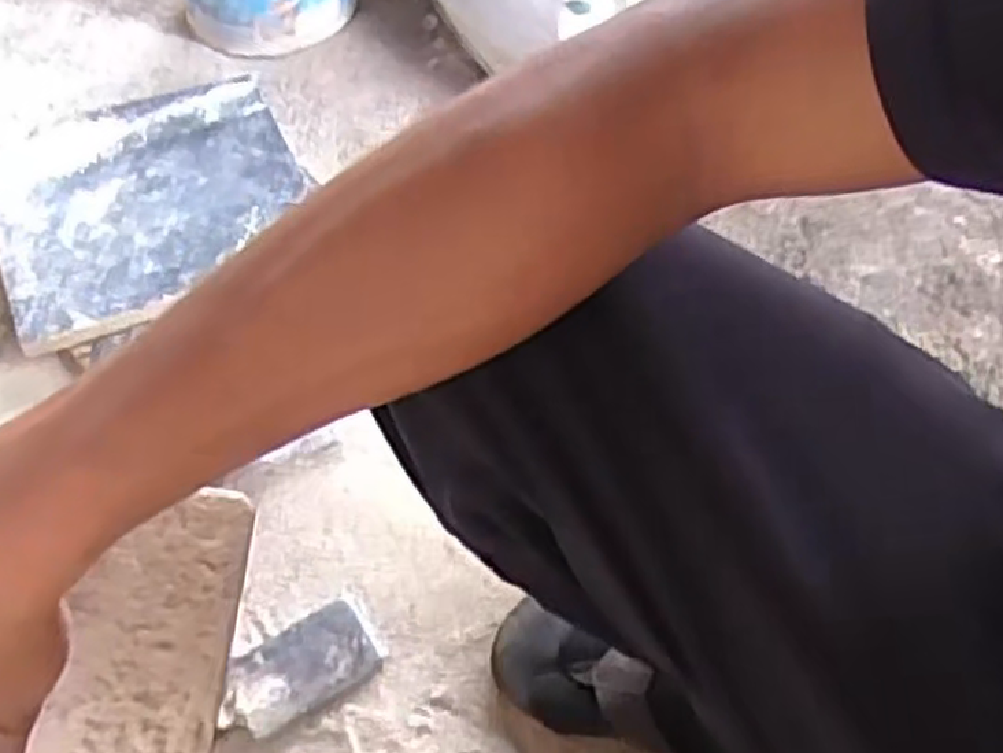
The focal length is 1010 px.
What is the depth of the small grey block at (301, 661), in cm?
65.7
